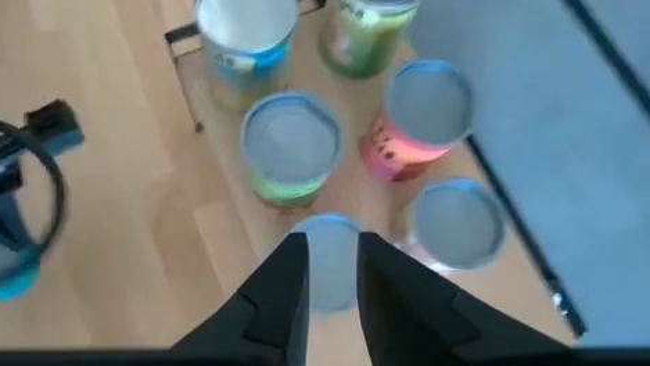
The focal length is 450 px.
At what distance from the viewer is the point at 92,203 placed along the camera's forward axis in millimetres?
473

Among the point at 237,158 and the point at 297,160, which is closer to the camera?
the point at 297,160

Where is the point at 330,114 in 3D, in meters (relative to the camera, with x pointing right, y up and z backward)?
(0.003, 0.044, -0.291)

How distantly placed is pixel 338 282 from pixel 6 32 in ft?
1.704

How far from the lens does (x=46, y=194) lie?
46.7 centimetres

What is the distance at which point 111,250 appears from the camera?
1.515ft

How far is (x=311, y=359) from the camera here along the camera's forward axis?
0.324 meters

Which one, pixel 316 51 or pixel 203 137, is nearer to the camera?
pixel 316 51

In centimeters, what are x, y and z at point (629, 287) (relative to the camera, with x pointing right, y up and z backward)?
(89.8, -31.0, -141.5)

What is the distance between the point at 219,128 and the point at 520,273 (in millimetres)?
264

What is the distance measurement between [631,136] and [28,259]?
5.817 ft

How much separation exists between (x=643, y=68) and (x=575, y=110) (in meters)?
0.335

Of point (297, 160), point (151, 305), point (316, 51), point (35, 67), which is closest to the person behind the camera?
point (297, 160)

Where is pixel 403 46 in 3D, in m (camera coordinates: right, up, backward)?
(0.068, 0.120, -0.405)

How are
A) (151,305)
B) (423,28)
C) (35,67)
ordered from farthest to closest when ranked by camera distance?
(423,28) → (35,67) → (151,305)

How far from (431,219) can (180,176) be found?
0.973ft

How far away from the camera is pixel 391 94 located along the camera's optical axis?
12.00 inches

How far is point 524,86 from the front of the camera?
1577mm

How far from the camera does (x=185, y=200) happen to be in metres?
0.488

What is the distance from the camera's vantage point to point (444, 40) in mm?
1580

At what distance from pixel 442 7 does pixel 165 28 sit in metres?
1.306

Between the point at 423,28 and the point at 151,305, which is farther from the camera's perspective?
the point at 423,28

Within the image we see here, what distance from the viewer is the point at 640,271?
4.719 feet
